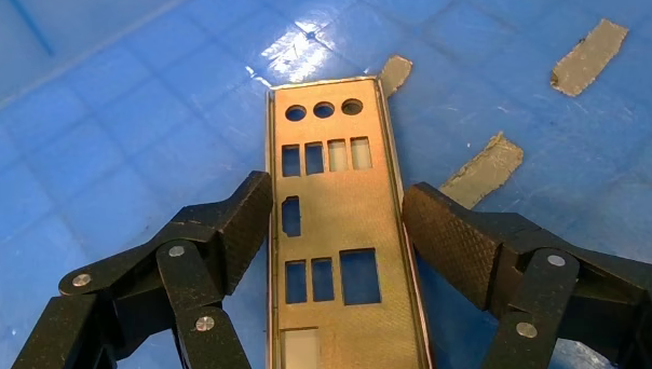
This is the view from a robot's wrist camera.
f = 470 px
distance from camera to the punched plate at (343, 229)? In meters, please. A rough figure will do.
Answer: About 0.16 meters
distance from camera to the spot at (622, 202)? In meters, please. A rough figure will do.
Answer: About 0.15 meters
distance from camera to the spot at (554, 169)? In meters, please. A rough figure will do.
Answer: About 0.16 meters
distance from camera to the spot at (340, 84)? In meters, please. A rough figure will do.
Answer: About 0.19 meters
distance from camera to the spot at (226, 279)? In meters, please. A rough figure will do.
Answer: About 0.12 meters
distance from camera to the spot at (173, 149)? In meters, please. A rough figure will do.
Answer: About 0.18 meters
